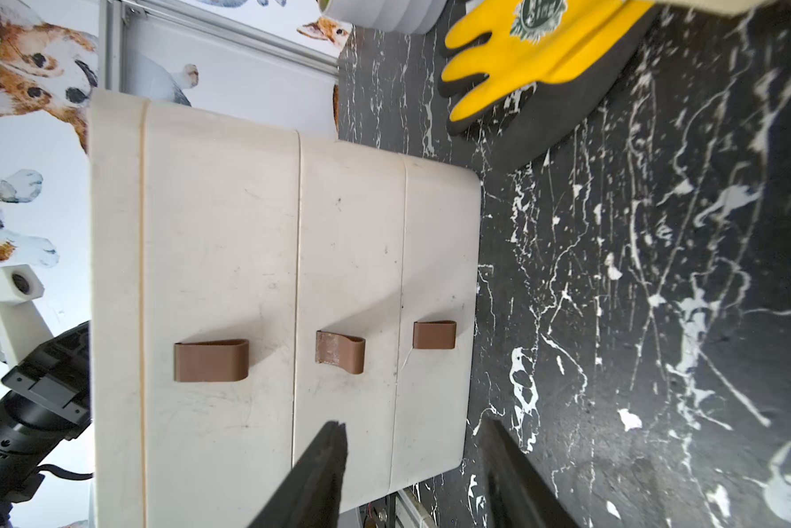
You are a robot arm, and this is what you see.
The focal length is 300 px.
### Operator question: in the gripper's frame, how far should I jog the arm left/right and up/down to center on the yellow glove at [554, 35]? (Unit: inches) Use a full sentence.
The in-plane displacement from the gripper axis to the yellow glove at [554, 35] amounts to 3.2 inches to the right and 4.8 inches up.

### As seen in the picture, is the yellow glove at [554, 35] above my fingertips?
Yes.

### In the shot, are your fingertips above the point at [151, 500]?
Yes.

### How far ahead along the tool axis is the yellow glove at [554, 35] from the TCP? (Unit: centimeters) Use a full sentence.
The gripper's remaining advance to be level with the yellow glove at [554, 35] is 15.0 centimeters.

